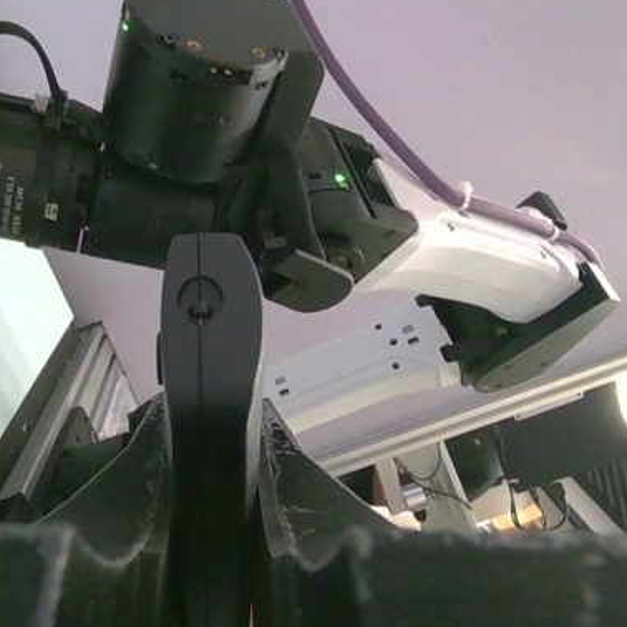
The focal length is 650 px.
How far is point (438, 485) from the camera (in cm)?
106.6
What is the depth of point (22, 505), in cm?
47.3
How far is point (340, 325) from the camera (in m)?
0.851
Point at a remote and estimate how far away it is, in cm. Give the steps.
Position in the image: (211, 398)
Edges: (173, 465), (257, 465)
Apparent size = 257 − 173 = 84 px
Real size ≈ 1.2 cm
Distance = focal length × real size ÷ apparent size = 650 × 1.2 ÷ 84 = 9.3 cm
